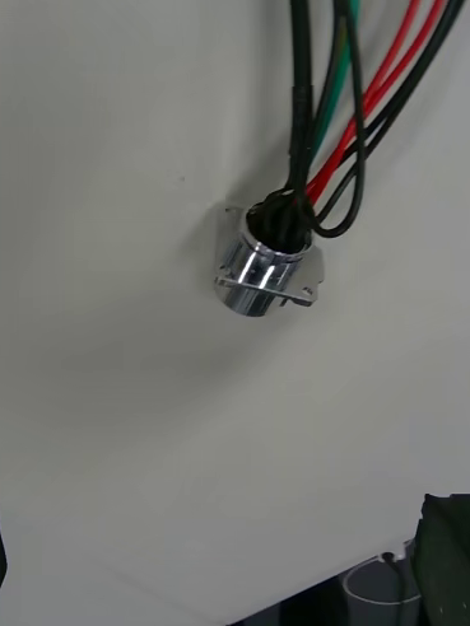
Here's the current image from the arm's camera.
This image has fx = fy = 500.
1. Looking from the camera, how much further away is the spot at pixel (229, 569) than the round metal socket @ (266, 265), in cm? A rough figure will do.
From the viewpoint, the spot at pixel (229, 569) is farther than the round metal socket @ (266, 265) by approximately 11 centimeters.
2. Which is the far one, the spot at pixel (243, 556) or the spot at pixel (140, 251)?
Of the spot at pixel (243, 556) and the spot at pixel (140, 251), the one with the larger depth is the spot at pixel (243, 556).
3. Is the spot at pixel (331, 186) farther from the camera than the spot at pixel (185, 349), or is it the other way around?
Of the spot at pixel (331, 186) and the spot at pixel (185, 349), the one with the larger depth is the spot at pixel (185, 349).
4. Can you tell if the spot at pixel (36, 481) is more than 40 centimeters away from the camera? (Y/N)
N.
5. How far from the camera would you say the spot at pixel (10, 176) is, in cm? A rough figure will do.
Looking through the camera, the spot at pixel (10, 176) is about 16 centimeters away.
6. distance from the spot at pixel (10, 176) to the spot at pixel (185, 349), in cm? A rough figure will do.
The real-world distance between the spot at pixel (10, 176) and the spot at pixel (185, 349) is approximately 9 centimeters.
